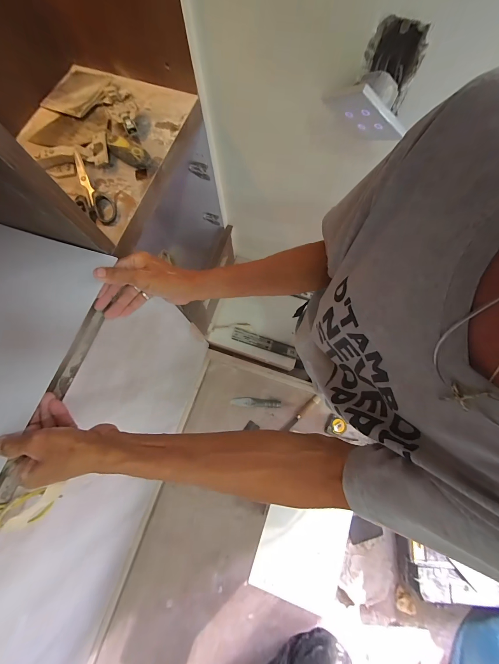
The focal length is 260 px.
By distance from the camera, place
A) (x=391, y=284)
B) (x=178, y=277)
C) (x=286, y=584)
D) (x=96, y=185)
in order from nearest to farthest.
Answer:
(x=391, y=284) < (x=178, y=277) < (x=96, y=185) < (x=286, y=584)

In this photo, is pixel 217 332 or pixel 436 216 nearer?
pixel 436 216

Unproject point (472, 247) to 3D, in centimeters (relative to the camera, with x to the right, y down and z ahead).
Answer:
(14.2, -5.4, 15.5)

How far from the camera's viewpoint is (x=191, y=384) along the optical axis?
1.007 metres

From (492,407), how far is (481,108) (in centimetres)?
19.4

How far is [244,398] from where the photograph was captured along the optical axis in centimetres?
105.0

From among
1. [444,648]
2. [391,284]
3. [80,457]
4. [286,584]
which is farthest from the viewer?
[444,648]

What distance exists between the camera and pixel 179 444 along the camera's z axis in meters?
0.314

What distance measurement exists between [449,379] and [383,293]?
0.294ft

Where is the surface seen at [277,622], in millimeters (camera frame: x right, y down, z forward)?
(91, 949, 910)

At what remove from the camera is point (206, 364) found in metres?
1.039

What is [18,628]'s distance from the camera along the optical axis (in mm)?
454

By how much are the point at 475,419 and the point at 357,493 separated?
0.136 meters

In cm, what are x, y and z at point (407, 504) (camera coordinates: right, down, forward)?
(13.0, 14.0, 21.7)

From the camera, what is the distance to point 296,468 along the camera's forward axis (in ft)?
0.968

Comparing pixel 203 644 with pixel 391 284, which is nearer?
pixel 391 284

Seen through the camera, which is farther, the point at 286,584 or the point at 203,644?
the point at 203,644

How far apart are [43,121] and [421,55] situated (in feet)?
1.953

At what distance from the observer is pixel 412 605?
2.873 ft

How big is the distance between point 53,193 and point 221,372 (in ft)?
2.810

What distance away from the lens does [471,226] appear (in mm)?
157

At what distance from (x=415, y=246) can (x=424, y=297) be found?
0.136 ft

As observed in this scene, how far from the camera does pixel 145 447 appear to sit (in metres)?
0.307
